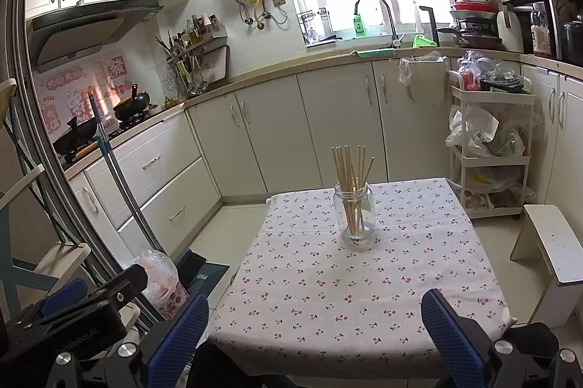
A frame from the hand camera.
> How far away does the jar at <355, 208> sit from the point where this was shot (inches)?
21.0 inches
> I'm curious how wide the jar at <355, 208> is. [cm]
8.1 centimeters
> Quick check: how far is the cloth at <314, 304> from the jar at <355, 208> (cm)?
21.1 centimeters
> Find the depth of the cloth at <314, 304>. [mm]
447 millimeters
